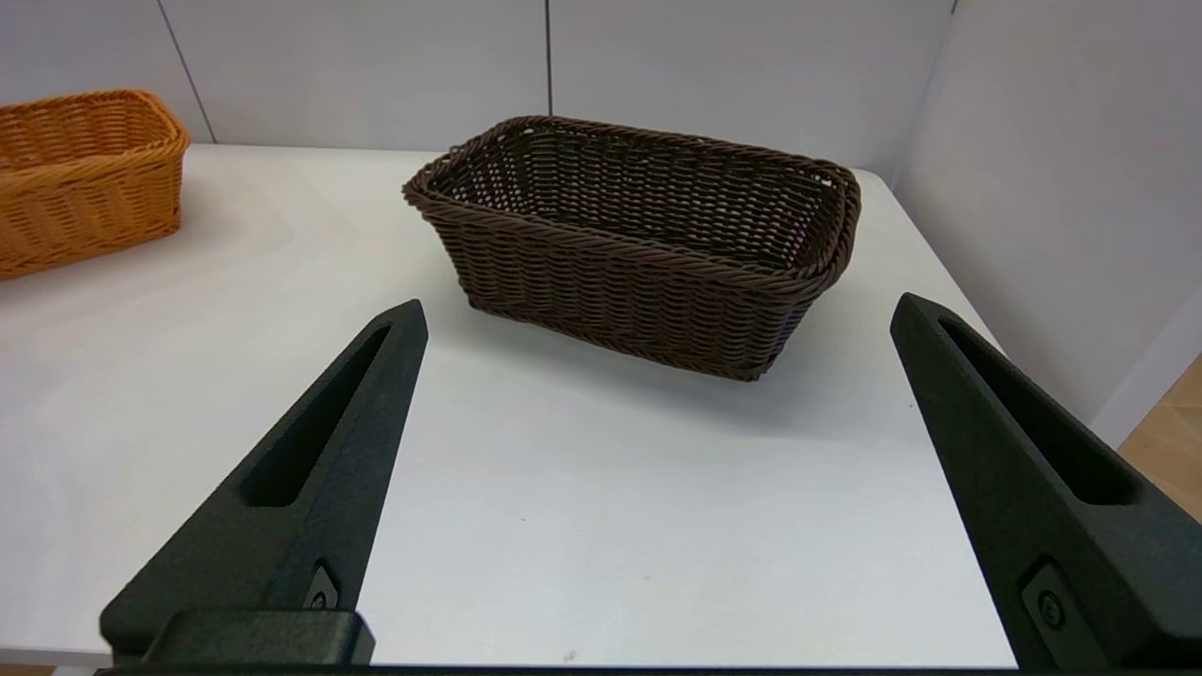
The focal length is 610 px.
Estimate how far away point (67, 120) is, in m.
0.572
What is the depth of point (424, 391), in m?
0.379
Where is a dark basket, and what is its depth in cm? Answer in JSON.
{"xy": [638, 217], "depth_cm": 51.6}
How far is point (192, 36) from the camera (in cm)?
63.6
